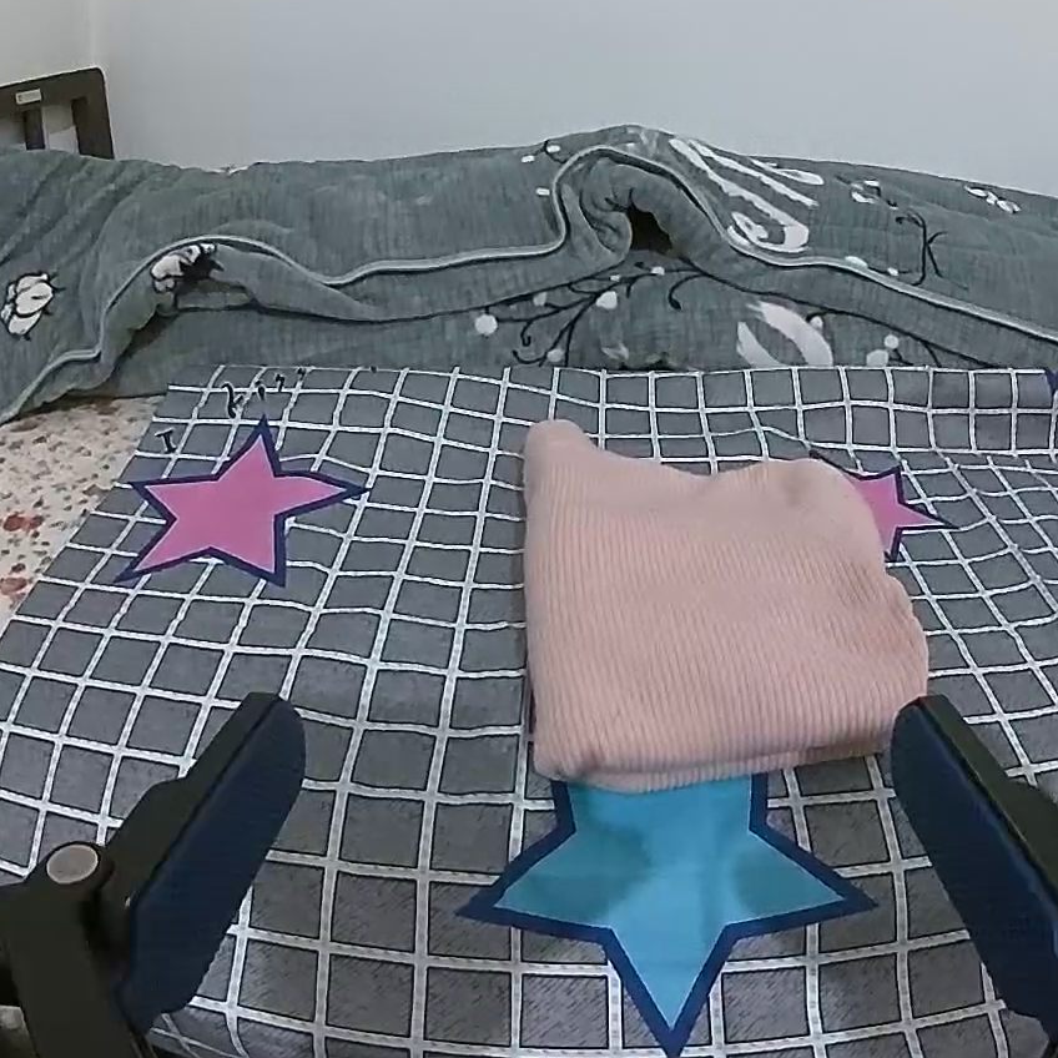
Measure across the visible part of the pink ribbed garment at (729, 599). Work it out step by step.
Actual size ≈ 18.6 cm
Edges: (527, 609), (904, 592)
Apparent size = √((904 − 527)² + (609 − 592)²) = 377 px
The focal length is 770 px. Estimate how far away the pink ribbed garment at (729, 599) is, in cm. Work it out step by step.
Depth = focal length × actual size / apparent size = 770 × 18.6 / 377 = 38.0 cm
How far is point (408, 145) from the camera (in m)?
1.005
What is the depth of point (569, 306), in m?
0.677
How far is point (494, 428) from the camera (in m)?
0.605
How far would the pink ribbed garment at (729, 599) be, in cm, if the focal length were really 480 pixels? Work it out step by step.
Depth = focal length × actual size / apparent size = 480 × 18.6 / 377 = 23.7 cm
